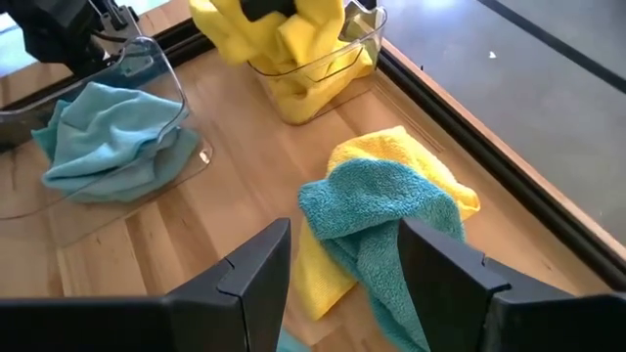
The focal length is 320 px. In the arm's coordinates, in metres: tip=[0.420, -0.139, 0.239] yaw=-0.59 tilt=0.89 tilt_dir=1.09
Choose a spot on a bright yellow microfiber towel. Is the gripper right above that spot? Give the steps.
Bright yellow microfiber towel: at (323, 282)
Spot straight below the gripper: (361, 313)
Error right in the picture: about -0.036 m
Error up in the picture: about 0.027 m
Picture right, in the arm's axes = (cos(yaw), sin(yaw)) = (cos(-0.59), sin(-0.59)) = (0.831, -0.556)
Picture up, in the arm's axes = (-sin(yaw), cos(yaw)) = (0.556, 0.831)
Move = error right * picture right + error up * picture up = -0.036 * (0.831, -0.556) + 0.027 * (0.556, 0.831) = (-0.015, 0.042) m
New position = tip + move = (0.420, -0.139) + (-0.015, 0.042) = (0.405, -0.097) m
Distance to move = sqrt((-0.015)^2 + 0.042^2) = 0.045 m
Lined up (within 0.02 m)? 0.045 >= 0.02, so no
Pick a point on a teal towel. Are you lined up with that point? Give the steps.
Teal towel: at (373, 192)
Spot straight below the gripper: (361, 313)
Error right in the picture: about 0.017 m
Error up in the picture: about 0.092 m
Picture right, in the arm's axes = (cos(yaw), sin(yaw)) = (cos(-0.59), sin(-0.59)) = (0.831, -0.556)
Picture up, in the arm's axes = (-sin(yaw), cos(yaw)) = (0.556, 0.831)
Move = error right * picture right + error up * picture up = 0.017 * (0.831, -0.556) + 0.092 * (0.556, 0.831) = (0.065, 0.067) m
New position = tip + move = (0.420, -0.139) + (0.065, 0.067) = (0.485, -0.072) m
Distance to move = sqrt(0.065^2 + 0.067^2) = 0.093 m
Lined up (within 0.02 m)? 0.093 >= 0.02, so no
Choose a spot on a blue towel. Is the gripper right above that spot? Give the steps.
Blue towel: at (113, 143)
Spot straight below the gripper: (361, 313)
Error right in the picture: about -0.279 m
Error up in the picture: about 0.179 m
Picture right, in the arm's axes = (cos(yaw), sin(yaw)) = (cos(-0.59), sin(-0.59)) = (0.831, -0.556)
Picture up, in the arm's axes = (-sin(yaw), cos(yaw)) = (0.556, 0.831)
Move = error right * picture right + error up * picture up = -0.279 * (0.831, -0.556) + 0.179 * (0.556, 0.831) = (-0.132, 0.304) m
New position = tip + move = (0.420, -0.139) + (-0.132, 0.304) = (0.288, 0.165) m
Distance to move = sqrt((-0.132)^2 + 0.304^2) = 0.331 m
Lined up (within 0.02 m)? 0.331 >= 0.02, so no
